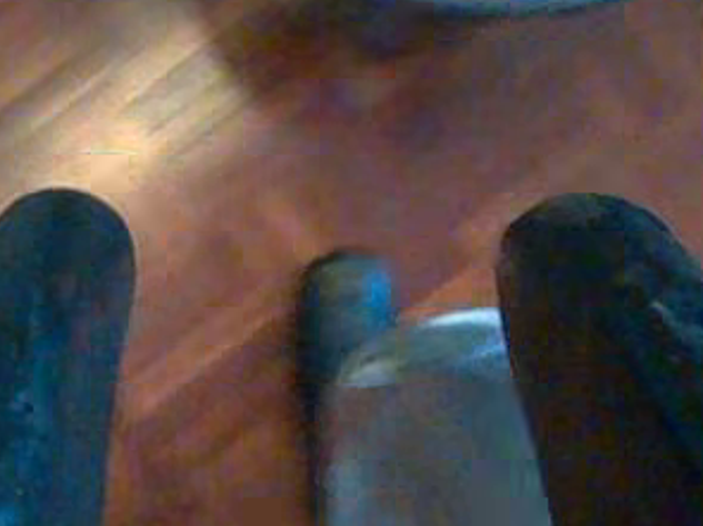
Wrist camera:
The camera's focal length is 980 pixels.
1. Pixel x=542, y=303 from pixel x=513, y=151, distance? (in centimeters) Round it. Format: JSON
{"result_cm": 58}
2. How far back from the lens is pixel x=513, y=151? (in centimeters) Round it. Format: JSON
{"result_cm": 66}
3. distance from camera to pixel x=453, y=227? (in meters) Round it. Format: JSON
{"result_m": 0.66}
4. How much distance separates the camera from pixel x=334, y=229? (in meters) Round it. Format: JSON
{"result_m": 0.65}
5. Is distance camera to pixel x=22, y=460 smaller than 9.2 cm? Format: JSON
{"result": true}
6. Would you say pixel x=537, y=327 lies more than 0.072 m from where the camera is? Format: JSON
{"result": true}
